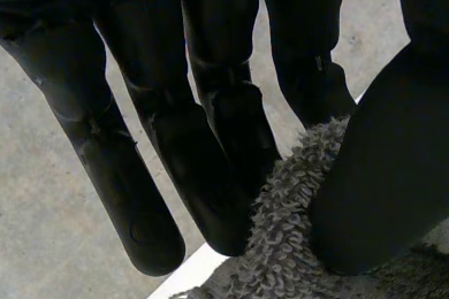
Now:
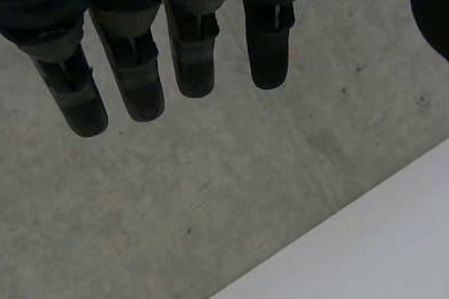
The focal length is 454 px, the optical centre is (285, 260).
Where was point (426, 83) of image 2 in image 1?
[355, 22]
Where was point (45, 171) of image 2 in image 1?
out of view
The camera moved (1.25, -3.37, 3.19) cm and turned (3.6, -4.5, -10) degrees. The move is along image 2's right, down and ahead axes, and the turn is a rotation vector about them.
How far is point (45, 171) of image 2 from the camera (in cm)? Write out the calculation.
Same point in image 1: out of view, so can't triangulate
Depth by eye ≈ 58.6 cm
